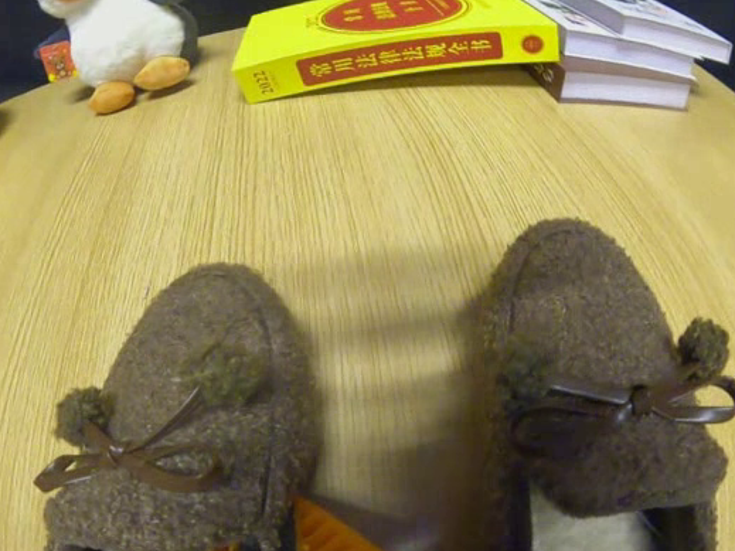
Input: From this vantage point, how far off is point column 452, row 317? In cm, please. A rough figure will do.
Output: Roughly 21cm.
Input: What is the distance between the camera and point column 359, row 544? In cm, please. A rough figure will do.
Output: Roughly 10cm.
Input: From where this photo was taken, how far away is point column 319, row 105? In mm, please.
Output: Roughly 338mm.
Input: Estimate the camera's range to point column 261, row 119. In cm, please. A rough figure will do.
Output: Roughly 33cm.
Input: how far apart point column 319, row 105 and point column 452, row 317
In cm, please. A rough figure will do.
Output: Roughly 22cm.
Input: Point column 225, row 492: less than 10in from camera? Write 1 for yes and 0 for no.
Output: 1
